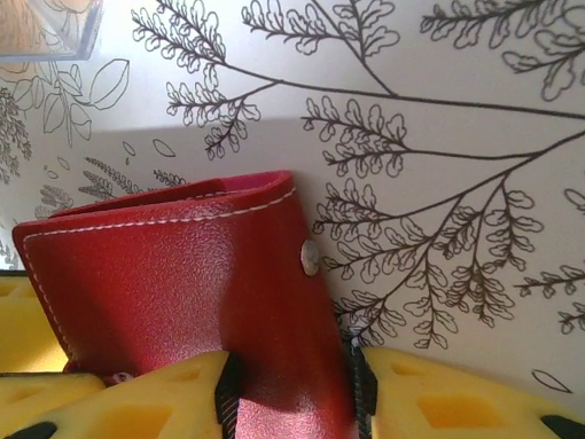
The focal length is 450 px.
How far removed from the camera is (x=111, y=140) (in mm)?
111

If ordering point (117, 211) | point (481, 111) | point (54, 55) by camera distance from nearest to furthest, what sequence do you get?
1. point (481, 111)
2. point (117, 211)
3. point (54, 55)

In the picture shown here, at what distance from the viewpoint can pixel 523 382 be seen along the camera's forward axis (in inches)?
2.95

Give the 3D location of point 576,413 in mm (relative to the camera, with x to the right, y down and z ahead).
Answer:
(45, 31, 72)

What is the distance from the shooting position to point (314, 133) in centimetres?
7.7

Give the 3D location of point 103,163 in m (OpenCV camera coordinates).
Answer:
(-0.050, -0.015, 0.118)

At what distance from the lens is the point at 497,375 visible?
0.253 feet

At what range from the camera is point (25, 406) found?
8.7 centimetres

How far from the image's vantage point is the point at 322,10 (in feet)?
0.218

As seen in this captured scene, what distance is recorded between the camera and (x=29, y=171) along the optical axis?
0.145m

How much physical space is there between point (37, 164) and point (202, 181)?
0.253 feet

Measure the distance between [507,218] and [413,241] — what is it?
0.051 feet

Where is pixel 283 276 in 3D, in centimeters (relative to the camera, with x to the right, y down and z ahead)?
(-0.2, 1.0, 7.9)

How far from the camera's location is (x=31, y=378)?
95mm

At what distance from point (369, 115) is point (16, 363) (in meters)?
0.126

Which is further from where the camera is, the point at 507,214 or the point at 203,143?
the point at 203,143

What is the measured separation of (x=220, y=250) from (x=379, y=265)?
28mm

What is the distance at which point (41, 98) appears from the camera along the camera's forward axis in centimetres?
12.2

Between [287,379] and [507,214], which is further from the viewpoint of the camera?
[287,379]

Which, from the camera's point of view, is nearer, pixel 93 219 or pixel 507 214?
pixel 507 214

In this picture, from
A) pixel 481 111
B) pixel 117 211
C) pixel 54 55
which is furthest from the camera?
pixel 54 55

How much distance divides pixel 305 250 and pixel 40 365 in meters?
0.098
